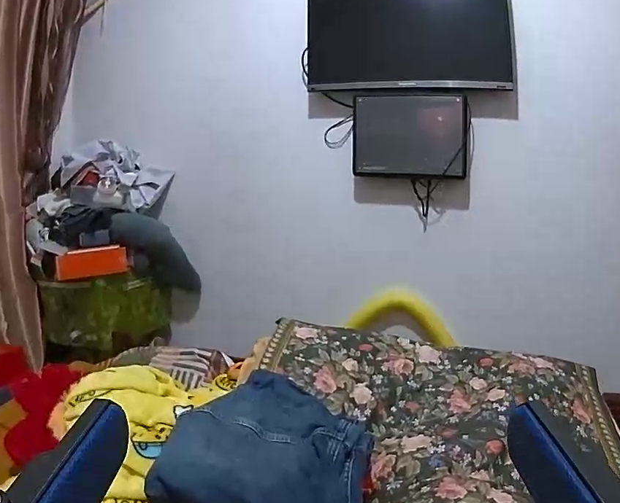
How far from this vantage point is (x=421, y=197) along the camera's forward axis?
1556 mm

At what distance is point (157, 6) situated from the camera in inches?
72.06

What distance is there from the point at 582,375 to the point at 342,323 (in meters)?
1.008

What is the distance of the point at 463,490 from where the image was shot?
0.506m

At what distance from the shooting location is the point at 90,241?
1.532 meters

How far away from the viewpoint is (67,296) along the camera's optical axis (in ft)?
5.221

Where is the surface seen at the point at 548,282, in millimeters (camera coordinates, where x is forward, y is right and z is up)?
(1429, 837, -99)

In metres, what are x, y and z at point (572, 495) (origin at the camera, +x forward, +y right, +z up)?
(0.078, 0.059, -0.054)

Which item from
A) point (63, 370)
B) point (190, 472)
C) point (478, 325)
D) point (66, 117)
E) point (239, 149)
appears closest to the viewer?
point (190, 472)

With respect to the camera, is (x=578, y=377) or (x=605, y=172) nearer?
(x=578, y=377)

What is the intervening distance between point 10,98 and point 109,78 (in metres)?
0.522

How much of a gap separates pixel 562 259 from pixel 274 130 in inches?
46.14

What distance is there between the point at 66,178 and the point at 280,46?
1.074 metres

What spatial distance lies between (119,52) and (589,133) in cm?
207.7

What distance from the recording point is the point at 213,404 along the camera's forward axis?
0.547 meters

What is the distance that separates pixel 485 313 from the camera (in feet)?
5.009

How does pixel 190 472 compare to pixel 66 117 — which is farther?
pixel 66 117

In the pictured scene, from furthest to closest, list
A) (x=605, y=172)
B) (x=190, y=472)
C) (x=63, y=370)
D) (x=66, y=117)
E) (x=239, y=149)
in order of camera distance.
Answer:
(x=66, y=117) → (x=239, y=149) → (x=605, y=172) → (x=63, y=370) → (x=190, y=472)

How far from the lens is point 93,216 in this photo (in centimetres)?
160.5

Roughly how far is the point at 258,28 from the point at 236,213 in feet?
2.560

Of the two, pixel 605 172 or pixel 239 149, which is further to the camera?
pixel 239 149

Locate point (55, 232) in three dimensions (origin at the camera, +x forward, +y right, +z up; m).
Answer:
(1.737, -1.105, 0.098)

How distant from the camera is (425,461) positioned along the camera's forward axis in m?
0.612
